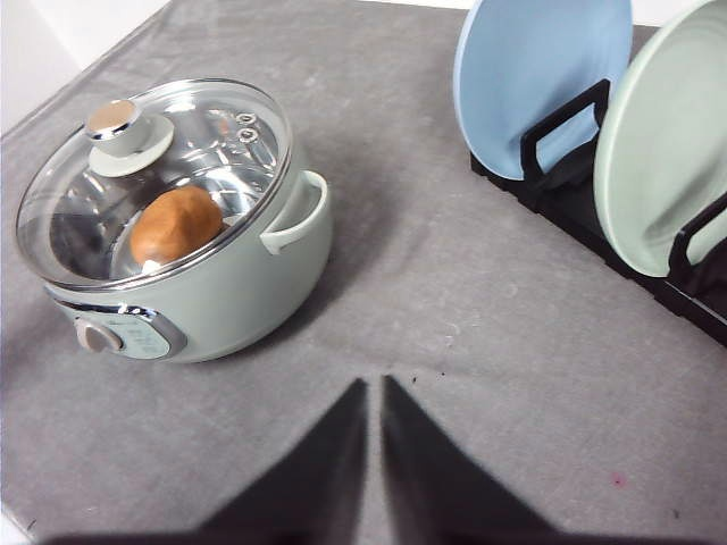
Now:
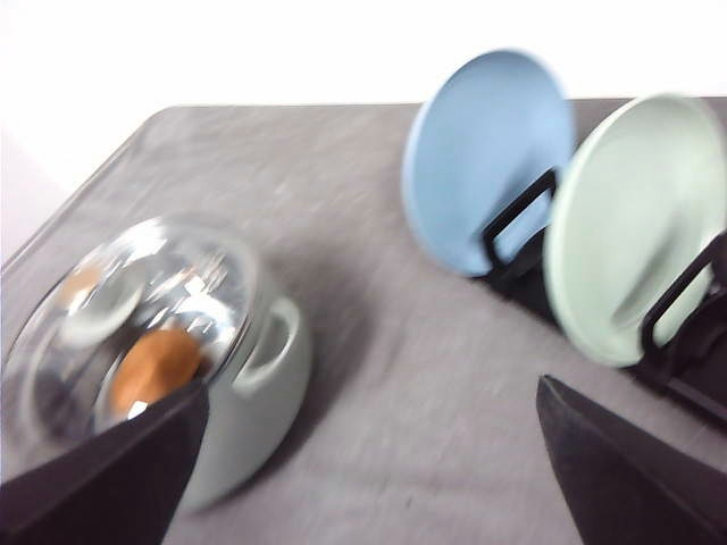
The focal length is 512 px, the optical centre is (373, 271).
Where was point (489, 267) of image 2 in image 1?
[524, 174]
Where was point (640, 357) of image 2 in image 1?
[667, 272]
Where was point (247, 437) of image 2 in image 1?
[265, 297]
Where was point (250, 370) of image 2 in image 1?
[277, 229]
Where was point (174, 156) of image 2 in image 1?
[202, 36]
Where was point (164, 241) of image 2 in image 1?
[196, 98]
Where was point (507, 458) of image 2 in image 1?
[516, 352]
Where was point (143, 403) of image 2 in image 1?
[163, 250]
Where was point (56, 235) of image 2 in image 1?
[72, 100]
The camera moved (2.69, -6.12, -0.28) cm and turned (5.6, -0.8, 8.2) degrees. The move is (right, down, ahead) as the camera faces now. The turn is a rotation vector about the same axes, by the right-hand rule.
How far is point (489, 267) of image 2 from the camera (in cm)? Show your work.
Match in image 1: (524, 174)
Lens distortion: small
With the camera's turn undone = (524, 174) rotated by (-5.6, 0.8, -8.2) degrees = (518, 204)
Shift in y = 204 − 267 = -63 px
Pixels from centre = 204 − 271 = -67 px
Depth = (focal length × move down − pixels from centre × move ahead) / shift = (512 × (-6.12) − (-67) × (-0.28)) / (-63) = (-3133.44 − 18.76) / (-63) = -3152.2 / (-63) = 50.0 cm
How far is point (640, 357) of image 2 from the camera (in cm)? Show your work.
Match in image 1: (667, 272)
Lens distortion: small
With the camera's turn undone = (667, 272) rotated by (-5.6, 0.8, -8.2) degrees = (678, 279)
Shift in y = 279 − 357 = -78 px
Pixels from centre = 279 − 271 = 8 px
Depth = (focal length × move down − pixels from centre × move ahead) / shift = (512 × (-6.12) − 8 × (-0.28)) / (-78) = (-3133.44 − (-2.24)) / (-78) = -3131.2 / (-78) = 40.1 cm
